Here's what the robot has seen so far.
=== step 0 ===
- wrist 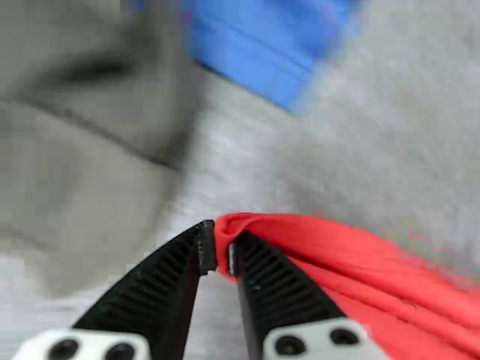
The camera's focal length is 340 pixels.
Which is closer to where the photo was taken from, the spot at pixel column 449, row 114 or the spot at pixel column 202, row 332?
The spot at pixel column 449, row 114

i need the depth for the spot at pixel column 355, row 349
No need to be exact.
7 cm

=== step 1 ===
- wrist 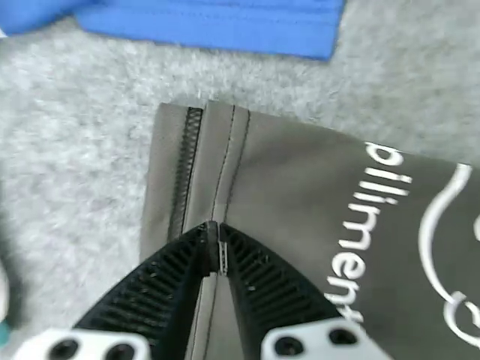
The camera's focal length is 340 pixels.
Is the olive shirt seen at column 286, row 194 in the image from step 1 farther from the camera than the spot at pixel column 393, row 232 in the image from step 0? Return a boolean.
False

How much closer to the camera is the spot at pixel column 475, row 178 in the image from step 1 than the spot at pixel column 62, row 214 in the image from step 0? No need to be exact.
2 cm

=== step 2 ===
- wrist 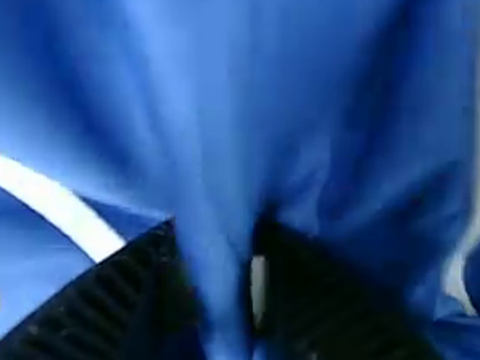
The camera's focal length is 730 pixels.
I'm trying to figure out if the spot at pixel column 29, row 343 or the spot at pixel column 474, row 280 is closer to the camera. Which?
The spot at pixel column 29, row 343

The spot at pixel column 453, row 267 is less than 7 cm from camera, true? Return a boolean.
False

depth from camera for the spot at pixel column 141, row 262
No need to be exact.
11 cm

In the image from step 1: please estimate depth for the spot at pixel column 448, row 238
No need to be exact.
15 cm

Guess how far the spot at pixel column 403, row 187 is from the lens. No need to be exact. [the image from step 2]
12 cm

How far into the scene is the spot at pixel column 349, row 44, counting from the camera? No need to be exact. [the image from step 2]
11 cm

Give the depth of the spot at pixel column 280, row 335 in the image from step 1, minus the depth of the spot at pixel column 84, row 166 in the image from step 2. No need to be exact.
-5 cm

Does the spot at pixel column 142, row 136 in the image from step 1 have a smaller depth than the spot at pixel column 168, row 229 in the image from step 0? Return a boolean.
True

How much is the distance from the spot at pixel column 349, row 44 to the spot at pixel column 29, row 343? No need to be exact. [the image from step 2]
6 cm

